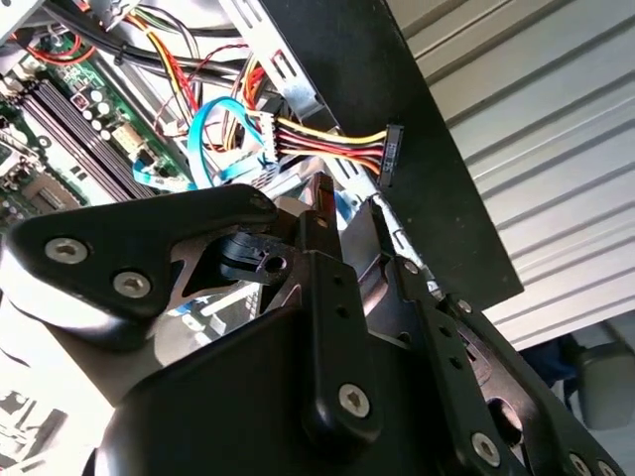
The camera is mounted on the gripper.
Operator: Based on this photo, what's the distance between the surface at column 363, row 350 and the surface at column 291, row 15? Roughly is fine. Write numbers in words.
Robot: Eleven centimetres
Operator: The surface at column 212, row 399 or the surface at column 575, row 32, which one's closer?
Robot: The surface at column 212, row 399
Operator: Find the depth of the surface at column 72, row 366. Roughly is fine. Write numbers in words.
Robot: Seven centimetres
Operator: Where along the depth axis is the surface at column 363, row 350, counting from the camera? Roughly is fine. Write numbers in words.
Robot: Eight centimetres
Operator: In this image, which is closer: the surface at column 375, row 450 or the surface at column 291, row 15?
Robot: The surface at column 375, row 450
Operator: Estimate how far from the lens the surface at column 205, row 402 is. Roughly is fine. Write numbers in words.
Robot: Six centimetres
Operator: Quick check: how far is the surface at column 375, row 450 from the surface at column 575, row 32? Roughly is fine. Write numbers in words.
Robot: Thirty-four centimetres
